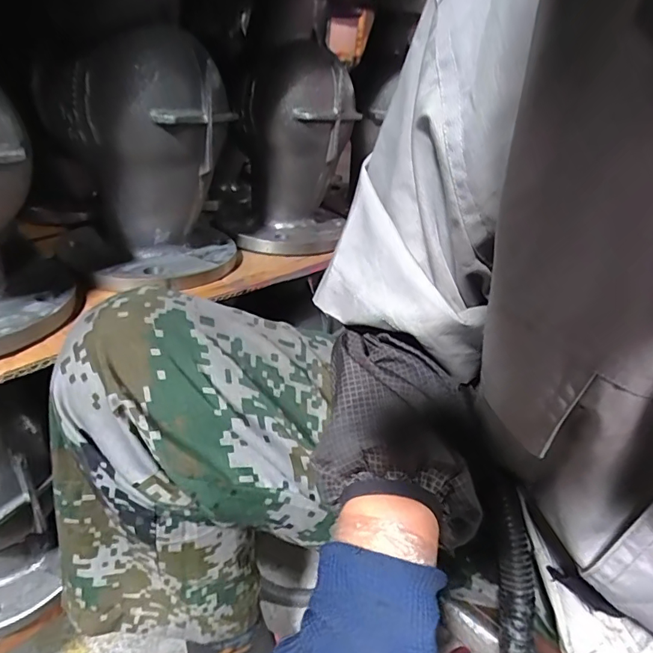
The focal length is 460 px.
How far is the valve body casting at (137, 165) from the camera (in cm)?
41.8
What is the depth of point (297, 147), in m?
0.472
